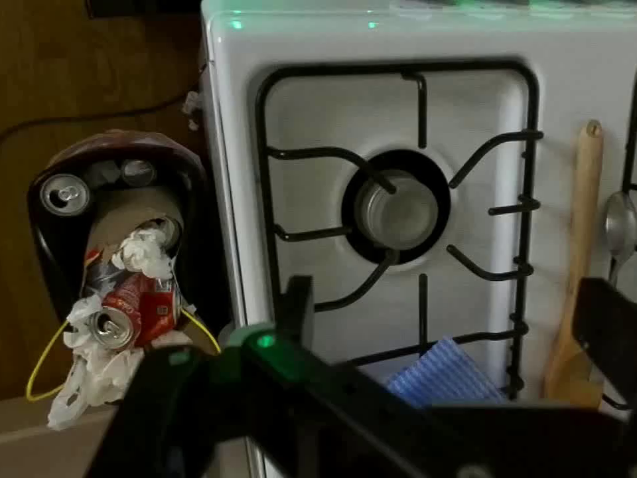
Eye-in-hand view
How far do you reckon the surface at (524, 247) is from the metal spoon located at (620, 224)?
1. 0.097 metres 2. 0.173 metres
1. 0.097 metres
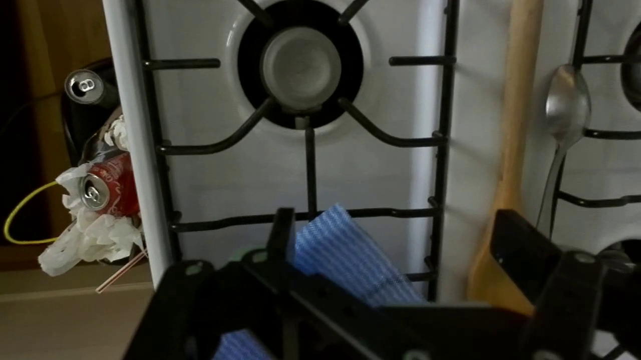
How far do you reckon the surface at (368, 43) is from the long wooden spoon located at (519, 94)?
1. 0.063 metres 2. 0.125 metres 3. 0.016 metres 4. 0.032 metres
2. 0.125 metres
